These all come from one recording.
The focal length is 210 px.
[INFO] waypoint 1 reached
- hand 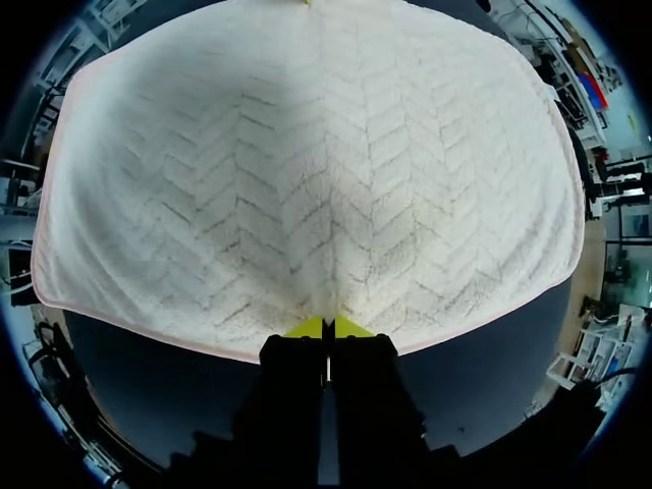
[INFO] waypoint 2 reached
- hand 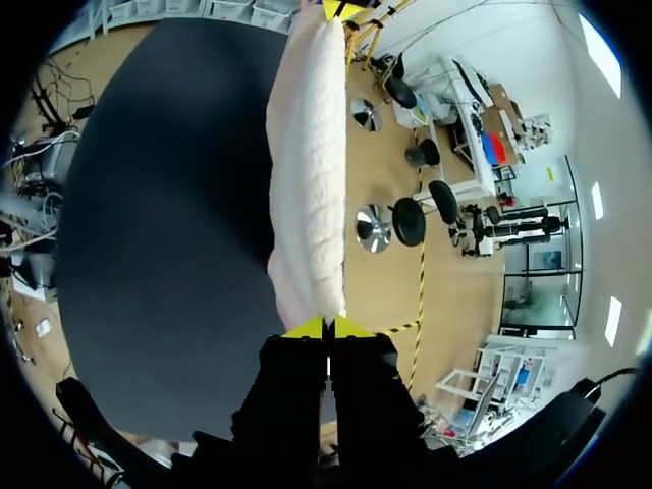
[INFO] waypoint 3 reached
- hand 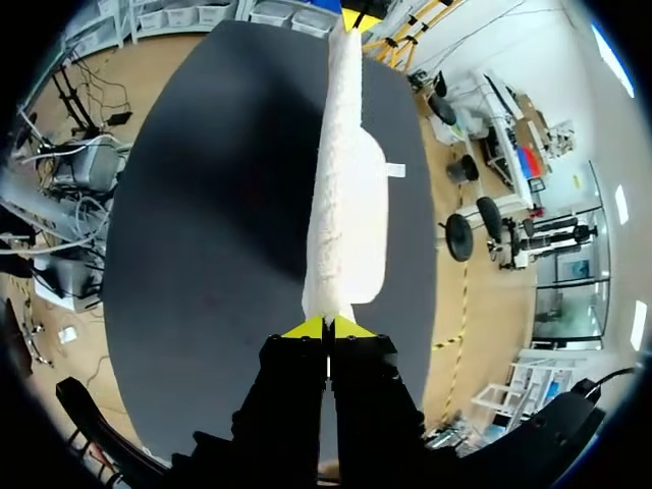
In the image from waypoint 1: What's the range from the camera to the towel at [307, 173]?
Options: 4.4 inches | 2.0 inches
4.4 inches
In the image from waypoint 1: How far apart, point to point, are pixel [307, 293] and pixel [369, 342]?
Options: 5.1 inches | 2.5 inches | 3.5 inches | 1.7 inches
1.7 inches
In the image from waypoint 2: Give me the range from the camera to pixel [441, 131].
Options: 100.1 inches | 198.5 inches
100.1 inches
